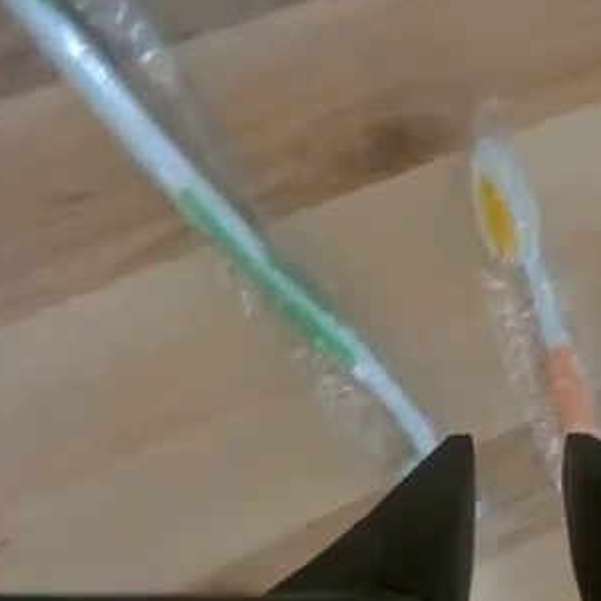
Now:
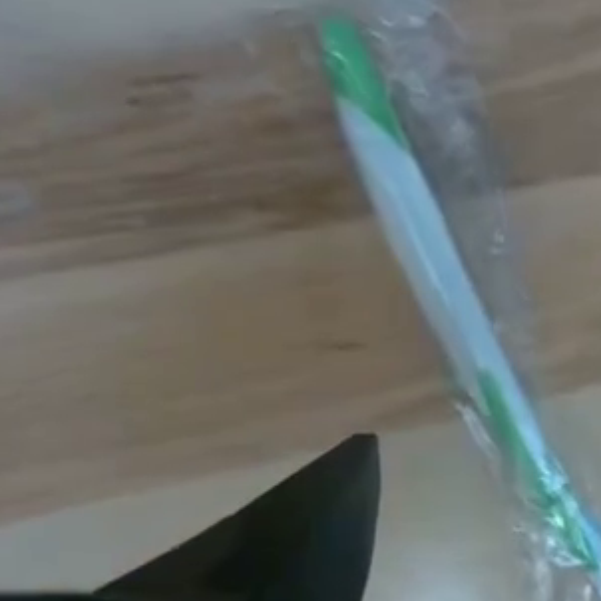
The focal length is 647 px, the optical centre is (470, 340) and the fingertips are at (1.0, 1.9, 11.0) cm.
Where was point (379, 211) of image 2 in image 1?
[67, 73]
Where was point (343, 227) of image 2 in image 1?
[43, 92]
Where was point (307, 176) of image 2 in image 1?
out of view
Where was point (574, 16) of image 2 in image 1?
out of view
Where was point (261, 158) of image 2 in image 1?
out of view
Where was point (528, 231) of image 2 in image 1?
[205, 77]
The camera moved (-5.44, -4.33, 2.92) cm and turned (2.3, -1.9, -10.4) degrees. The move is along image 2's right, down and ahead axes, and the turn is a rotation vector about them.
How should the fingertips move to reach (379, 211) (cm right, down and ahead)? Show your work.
Same point in image 1: (67, 73)
Lens distortion: small
With the camera's turn undone = (67, 73) rotated by (-2.3, 1.9, 10.4) degrees = (153, 44)
Parallax in x = 153 - 379 = -226 px
Pixels from centre = 153 - 470 = -317 px
Depth = (focal length * move right - pixels from centre * move ahead) / parallax = (647 * (-5.44) - (-317) * 2.92) / (-226) = (-3519.68 - (-925.64)) / (-226) = -2594.04 / (-226) = 11.5 cm
Right of the camera = (x - centre x) * depth / focal length = (379 - 470) * 11.5 / 647 = -1.6 cm
Down from the camera = (y - centre y) * depth / focal length = (211 - 340) * 11.5 / 647 = -2.3 cm
From the fingertips = (right, down, depth) - fingertips = (-1.6, -2.3, 11.5) - (1.0, 1.9, 11.0) = (-2.6, -4.2, 0.5) cm
If I closed now, would that point be between the fingertips? no
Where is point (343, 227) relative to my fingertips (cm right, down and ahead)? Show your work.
Same point in image 1: (43, 92)
Lens distortion: small
With the camera's turn undone = (43, 92) rotated by (-2.3, 1.9, 10.4) degrees = (127, 58)
Parallax in x = 127 - 343 = -216 px
Pixels from centre = 127 - 470 = -343 px
Depth = (focal length * move right - pixels from centre * move ahead) / parallax = (647 * (-5.44) - (-343) * 2.92) / (-216) = (-3519.68 - (-1001.56)) / (-216) = -2518.12 / (-216) = 11.7 cm
Right of the camera = (x - centre x) * depth / focal length = (343 - 470) * 11.7 / 647 = -2.3 cm
Down from the camera = (y - centre y) * depth / focal length = (227 - 340) * 11.7 / 647 = -2.0 cm
From the fingertips = (right, down, depth) - fingertips = (-2.3, -2.0, 11.7) - (1.0, 1.9, 11.0) = (-3.3, -3.9, 0.7) cm
If I closed now, would that point be between the fingertips? no
